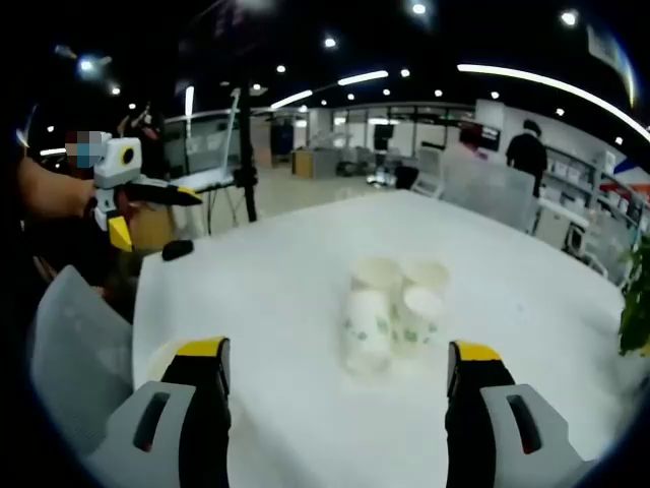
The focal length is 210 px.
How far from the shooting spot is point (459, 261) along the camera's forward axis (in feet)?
1.506

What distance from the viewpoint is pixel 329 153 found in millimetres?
4974

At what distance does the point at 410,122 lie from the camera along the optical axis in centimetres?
470.3

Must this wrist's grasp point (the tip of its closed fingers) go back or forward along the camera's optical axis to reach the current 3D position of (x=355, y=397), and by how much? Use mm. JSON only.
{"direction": "forward", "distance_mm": 70}

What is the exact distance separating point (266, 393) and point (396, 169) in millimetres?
4633

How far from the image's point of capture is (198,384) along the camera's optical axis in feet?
0.187

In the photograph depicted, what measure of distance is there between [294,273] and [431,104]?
5760mm

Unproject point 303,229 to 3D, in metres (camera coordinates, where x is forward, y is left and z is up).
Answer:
(0.602, 0.092, 0.050)

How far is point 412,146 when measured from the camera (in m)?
4.982

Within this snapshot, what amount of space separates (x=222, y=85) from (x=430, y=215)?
5.618 metres

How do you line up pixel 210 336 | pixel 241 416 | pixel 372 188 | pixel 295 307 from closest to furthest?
pixel 241 416 → pixel 210 336 → pixel 295 307 → pixel 372 188

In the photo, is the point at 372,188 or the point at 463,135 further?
the point at 372,188

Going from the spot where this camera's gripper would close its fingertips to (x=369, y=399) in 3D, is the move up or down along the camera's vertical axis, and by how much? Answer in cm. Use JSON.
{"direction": "down", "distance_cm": 11.4}

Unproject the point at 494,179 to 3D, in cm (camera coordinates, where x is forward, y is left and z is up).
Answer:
(75.6, -72.5, 30.9)

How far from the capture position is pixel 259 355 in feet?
0.795

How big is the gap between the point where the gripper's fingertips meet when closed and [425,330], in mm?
132

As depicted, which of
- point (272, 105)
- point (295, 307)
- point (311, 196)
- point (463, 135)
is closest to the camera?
point (295, 307)

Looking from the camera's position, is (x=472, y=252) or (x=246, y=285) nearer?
(x=246, y=285)

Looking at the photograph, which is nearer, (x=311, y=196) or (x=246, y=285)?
(x=246, y=285)

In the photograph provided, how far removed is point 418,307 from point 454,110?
577.0cm

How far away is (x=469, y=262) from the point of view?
0.454 meters

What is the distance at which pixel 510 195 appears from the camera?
0.707m

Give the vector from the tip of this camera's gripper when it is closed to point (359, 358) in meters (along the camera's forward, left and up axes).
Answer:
(0.085, -0.014, -0.067)

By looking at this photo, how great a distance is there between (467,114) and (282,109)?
483.8 centimetres

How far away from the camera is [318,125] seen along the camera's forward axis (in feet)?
17.142

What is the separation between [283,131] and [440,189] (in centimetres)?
493.0

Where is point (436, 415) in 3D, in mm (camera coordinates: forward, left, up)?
(164, -111, -187)
